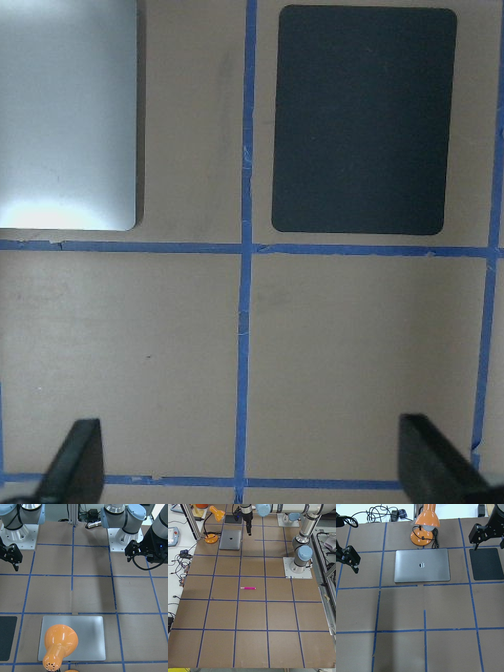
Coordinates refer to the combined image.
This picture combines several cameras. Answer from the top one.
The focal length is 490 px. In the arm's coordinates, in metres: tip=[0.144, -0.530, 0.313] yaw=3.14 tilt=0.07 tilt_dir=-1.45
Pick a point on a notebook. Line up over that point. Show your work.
Notebook: pixel (5, 115)
Where the gripper would land: (227, 299)
Gap right in the image ≈ -0.202 m
Gap up in the image ≈ 0.180 m
Image right, in the arm's axes = (cos(yaw), sin(yaw)) = (cos(3.14), sin(3.14)) = (-1.000, 0.002)
Image up, in the arm's axes = (-sin(yaw), cos(yaw)) = (-0.002, -1.000)
Move = gap right · image right + gap up · image up = -0.202 · (-1.000, 0.002) + 0.180 · (-0.002, -1.000) = (0.202, -0.180) m
New position = tip + move = (0.144, -0.530) + (0.202, -0.180) = (0.346, -0.710) m
Length of the move = √(0.202² + (-0.180)²) = 0.271 m
Lined up to begin with (within 0.02 m)? 0.271 ≥ 0.02, so no
